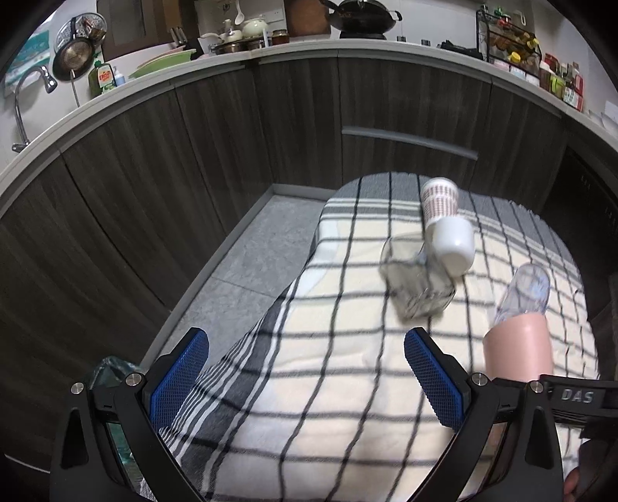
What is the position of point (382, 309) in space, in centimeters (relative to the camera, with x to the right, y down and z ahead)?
(9.2, 5.8, 27.4)

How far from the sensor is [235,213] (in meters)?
1.003

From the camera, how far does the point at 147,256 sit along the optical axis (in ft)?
1.982

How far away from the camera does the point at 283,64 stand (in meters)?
0.715

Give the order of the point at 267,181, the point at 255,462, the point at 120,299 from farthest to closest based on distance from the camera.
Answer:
1. the point at 267,181
2. the point at 120,299
3. the point at 255,462

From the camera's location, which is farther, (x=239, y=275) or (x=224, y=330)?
(x=239, y=275)

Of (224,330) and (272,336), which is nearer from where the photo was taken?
(272,336)

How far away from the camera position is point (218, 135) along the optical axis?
74.9 centimetres

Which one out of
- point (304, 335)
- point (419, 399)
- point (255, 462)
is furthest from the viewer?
point (304, 335)

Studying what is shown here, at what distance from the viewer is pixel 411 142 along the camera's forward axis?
799 mm

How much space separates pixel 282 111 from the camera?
0.893 metres

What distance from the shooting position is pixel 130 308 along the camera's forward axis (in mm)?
565

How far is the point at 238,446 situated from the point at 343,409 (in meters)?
0.111

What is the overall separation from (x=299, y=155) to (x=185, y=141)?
0.568m

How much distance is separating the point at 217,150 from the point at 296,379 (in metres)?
0.835

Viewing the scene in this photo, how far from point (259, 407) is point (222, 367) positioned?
0.195 ft

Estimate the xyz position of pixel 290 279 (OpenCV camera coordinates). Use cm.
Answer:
(-6.2, 6.7, 92.8)

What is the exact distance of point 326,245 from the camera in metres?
0.354

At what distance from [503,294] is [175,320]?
0.950m

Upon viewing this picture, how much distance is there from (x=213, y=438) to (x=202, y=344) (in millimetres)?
152

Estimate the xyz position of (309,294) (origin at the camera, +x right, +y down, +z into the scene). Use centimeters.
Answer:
(0.4, 4.0, 29.9)

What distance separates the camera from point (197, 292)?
0.903 meters
